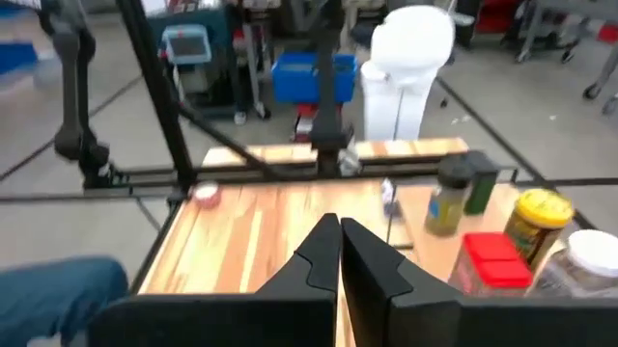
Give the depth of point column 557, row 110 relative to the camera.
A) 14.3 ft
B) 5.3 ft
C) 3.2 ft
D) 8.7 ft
D) 8.7 ft
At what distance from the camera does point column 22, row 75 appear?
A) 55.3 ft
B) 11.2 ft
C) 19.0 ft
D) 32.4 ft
B) 11.2 ft
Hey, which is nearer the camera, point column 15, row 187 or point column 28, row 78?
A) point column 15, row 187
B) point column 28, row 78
A) point column 15, row 187
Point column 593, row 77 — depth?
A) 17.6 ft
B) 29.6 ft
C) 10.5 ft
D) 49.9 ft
C) 10.5 ft
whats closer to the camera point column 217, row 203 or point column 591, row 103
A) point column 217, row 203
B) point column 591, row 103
A) point column 217, row 203
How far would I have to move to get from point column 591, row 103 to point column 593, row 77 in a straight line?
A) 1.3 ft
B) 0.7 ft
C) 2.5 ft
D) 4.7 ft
C) 2.5 ft
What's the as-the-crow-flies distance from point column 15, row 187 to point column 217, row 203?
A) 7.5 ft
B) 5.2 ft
A) 7.5 ft
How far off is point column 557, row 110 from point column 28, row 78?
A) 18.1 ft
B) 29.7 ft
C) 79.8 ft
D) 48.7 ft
A) 18.1 ft
